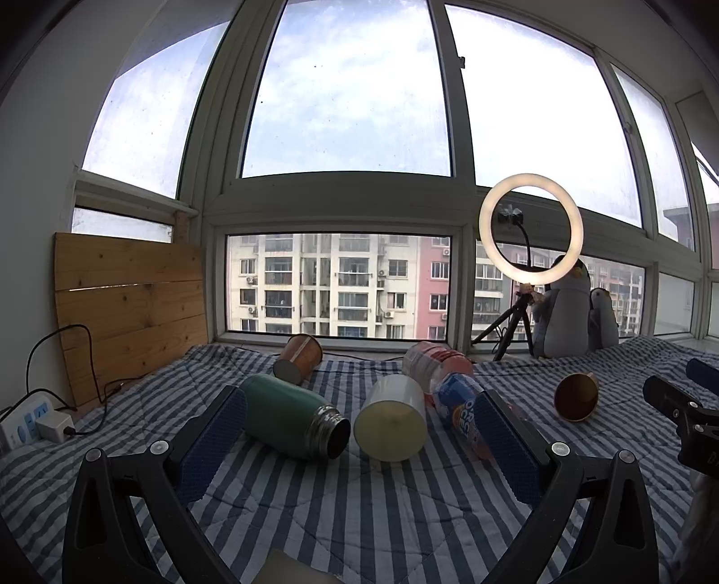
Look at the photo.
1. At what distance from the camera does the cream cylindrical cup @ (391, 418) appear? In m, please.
0.262 m
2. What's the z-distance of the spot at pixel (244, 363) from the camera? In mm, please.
531 mm
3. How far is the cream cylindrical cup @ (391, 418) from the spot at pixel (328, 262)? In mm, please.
558 mm
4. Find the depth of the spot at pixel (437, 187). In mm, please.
654 mm
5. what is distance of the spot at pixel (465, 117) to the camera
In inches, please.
24.8 in
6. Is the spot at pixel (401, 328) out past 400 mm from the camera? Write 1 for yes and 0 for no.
1
